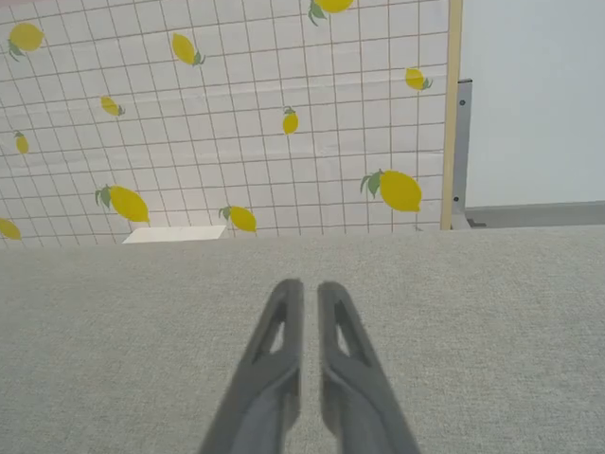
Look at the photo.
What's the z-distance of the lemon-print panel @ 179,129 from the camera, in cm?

It's 94.7cm away.

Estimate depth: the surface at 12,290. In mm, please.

Maybe 412mm.

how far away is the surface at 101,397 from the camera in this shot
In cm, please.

That's 26.9cm.

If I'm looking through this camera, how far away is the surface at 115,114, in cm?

Approximately 95.1cm.

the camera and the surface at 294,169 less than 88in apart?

Yes

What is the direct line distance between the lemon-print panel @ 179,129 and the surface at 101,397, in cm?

Roughly 75.2cm in a straight line.

